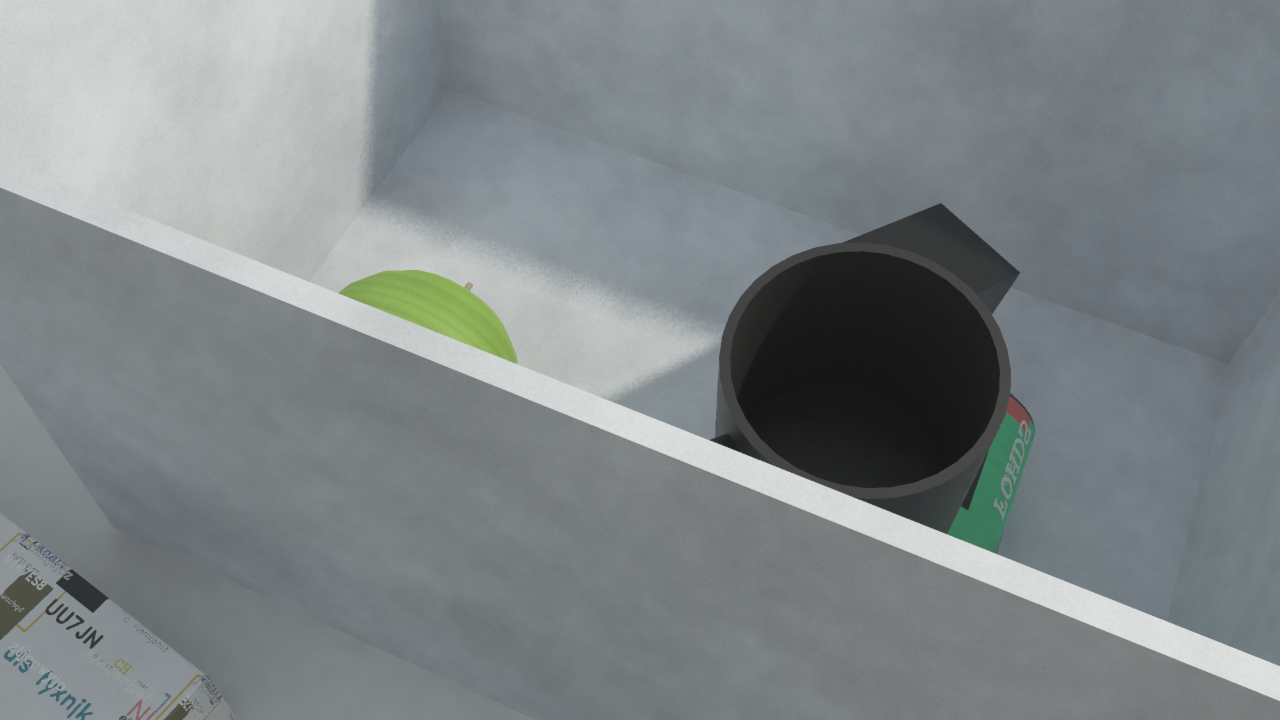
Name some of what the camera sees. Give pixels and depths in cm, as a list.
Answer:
- mug [865, 377]: 44.3 cm

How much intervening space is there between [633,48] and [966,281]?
17.7 centimetres

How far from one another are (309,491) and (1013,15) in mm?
287

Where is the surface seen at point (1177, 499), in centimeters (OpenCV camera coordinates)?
(20.9, 5.4, 51.6)

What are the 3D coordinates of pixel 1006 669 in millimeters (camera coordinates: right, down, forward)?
(79, 66, 284)

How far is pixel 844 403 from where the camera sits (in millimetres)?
450

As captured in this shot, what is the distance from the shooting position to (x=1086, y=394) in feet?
1.778

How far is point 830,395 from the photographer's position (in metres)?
0.451

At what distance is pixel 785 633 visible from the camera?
0.318 m

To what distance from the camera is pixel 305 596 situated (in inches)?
18.32

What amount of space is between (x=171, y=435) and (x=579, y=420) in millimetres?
171

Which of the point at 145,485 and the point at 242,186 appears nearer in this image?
the point at 145,485

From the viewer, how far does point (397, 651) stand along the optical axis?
47.1cm

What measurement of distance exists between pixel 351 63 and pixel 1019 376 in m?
0.299

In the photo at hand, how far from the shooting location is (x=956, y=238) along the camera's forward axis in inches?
19.19

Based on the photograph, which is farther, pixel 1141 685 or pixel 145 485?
pixel 145 485

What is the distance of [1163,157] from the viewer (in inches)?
19.02

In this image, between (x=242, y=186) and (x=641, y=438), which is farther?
(x=242, y=186)
